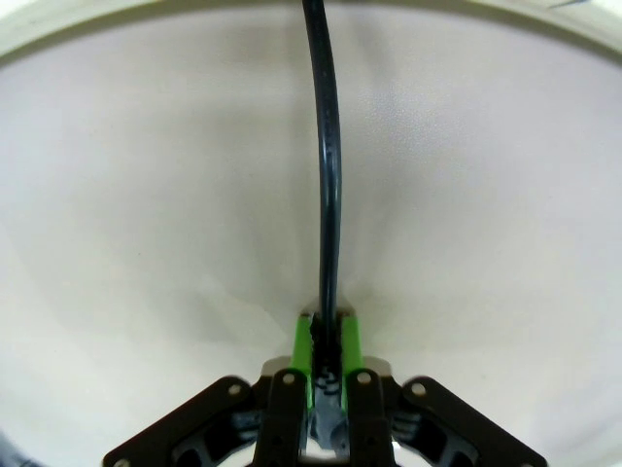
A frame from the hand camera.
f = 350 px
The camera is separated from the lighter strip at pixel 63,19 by 9.9 centimeters.
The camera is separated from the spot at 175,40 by 10.7 centimeters.
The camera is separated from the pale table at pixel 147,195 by 13.2 centimeters.
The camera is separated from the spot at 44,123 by 11.8 centimeters.
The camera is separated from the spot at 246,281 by 14.7 centimeters.
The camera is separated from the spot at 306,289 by 14.8 centimeters.
